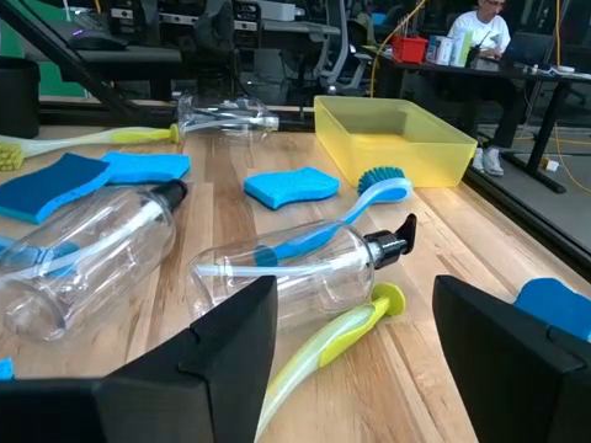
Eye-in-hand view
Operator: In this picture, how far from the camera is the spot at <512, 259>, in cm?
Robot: The depth of the spot at <512, 259> is 40.7 cm.
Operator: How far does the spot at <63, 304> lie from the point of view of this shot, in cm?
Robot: Seen from the camera, the spot at <63, 304> lies at a depth of 26.0 cm.
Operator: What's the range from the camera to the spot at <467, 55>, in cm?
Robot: From the lens, the spot at <467, 55> is about 239.2 cm away.
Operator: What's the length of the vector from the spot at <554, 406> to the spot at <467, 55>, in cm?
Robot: The Euclidean distance from the spot at <554, 406> to the spot at <467, 55> measures 276.2 cm.
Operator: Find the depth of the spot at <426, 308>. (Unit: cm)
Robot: The spot at <426, 308> is at a depth of 33.1 cm.
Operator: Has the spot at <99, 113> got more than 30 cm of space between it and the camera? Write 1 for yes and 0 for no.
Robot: 1
